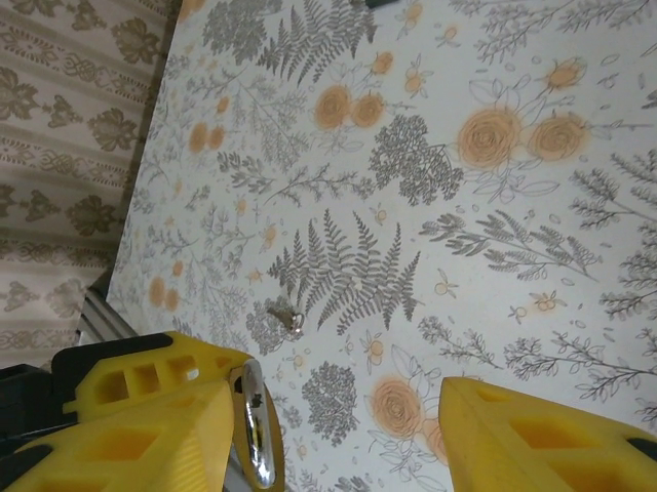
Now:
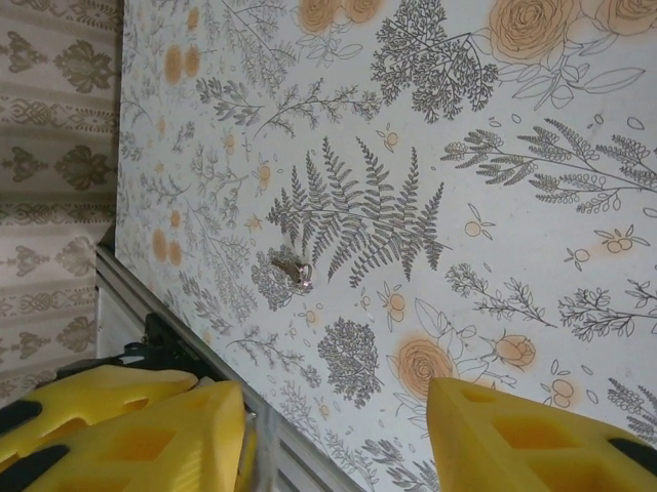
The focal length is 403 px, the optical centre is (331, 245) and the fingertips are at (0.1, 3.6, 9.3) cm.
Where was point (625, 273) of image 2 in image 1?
[551, 326]
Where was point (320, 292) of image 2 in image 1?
[309, 338]
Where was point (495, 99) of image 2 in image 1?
[460, 193]
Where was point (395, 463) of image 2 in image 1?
out of view
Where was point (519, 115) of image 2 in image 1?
[478, 206]
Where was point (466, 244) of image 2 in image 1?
[435, 301]
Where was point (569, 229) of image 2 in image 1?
[511, 291]
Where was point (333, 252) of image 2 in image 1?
[324, 304]
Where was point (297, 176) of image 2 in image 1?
[299, 238]
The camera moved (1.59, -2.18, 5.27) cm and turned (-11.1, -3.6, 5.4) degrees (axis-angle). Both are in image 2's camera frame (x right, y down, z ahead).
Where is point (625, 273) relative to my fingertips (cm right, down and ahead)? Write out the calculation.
Match in image 1: (551, 326)
Lens distortion: small
Corrected for the turn = (551, 326) rotated by (11.1, 3.6, -5.4) degrees = (585, 226)
Parallax in y = 226 - 273 = -47 px
Pixels from centre = 226 - 245 = -19 px
Depth = (focal length * move down - pixels from centre * move ahead) / parallax = (403 * (-2.18) - (-19) * 5.27) / (-47) = (-878.54 - (-100.13)) / (-47) = -778.41 / (-47) = 16.6 cm
Right of the camera ≈ 12.3 cm
Down from the camera ≈ 1.2 cm
Offset = (right, down, depth) - fingertips = (12.3, 1.2, 16.6) - (0.1, 3.6, 9.3) = (12.2, -2.4, 7.3) cm
Between the fingers? no
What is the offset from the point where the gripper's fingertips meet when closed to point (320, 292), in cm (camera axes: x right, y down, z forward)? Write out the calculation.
Match in image 1: (309, 338)
Lens distortion: small
Corrected for the turn = (309, 338) rotated by (11.1, 3.6, -5.4) degrees = (340, 259)
Parallax in y = 259 - 292 = -33 px
Pixels from centre = 259 - 245 = 14 px
Depth = (focal length * move down - pixels from centre * move ahead) / parallax = (403 * (-2.18) - 14 * 5.27) / (-33) = (-878.54 - 73.78) / (-33) = -952.32 / (-33) = 28.9 cm
Right of the camera = (x - centre x) * depth / focal length = (320 - 331) * 28.9 / 403 = -0.8 cm
Down from the camera = (y - centre y) * depth / focal length = (292 - 245) * 28.9 / 403 = 3.4 cm
Offset = (right, down, depth) - fingertips = (-0.8, 3.4, 28.9) - (0.1, 3.6, 9.3) = (-0.9, -0.2, 19.6) cm
Between the fingers? no
